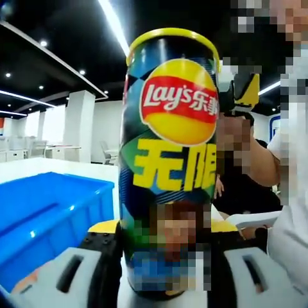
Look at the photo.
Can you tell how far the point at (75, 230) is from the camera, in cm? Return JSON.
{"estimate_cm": 10.6}
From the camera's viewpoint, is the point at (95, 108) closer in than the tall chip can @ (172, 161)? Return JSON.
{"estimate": false}
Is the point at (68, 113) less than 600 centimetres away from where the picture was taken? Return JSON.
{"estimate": true}
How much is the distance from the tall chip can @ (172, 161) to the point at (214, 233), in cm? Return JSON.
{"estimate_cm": 5.9}
